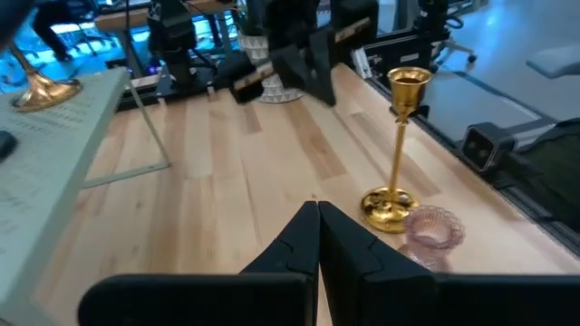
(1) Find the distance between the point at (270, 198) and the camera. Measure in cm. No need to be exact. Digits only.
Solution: 38
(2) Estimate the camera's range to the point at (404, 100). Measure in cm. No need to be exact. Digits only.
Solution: 24
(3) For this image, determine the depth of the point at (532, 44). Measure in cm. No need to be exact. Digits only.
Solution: 258
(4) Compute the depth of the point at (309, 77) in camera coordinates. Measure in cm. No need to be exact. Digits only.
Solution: 31
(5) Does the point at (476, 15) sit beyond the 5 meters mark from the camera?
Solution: No.
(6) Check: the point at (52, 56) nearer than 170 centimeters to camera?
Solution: No.
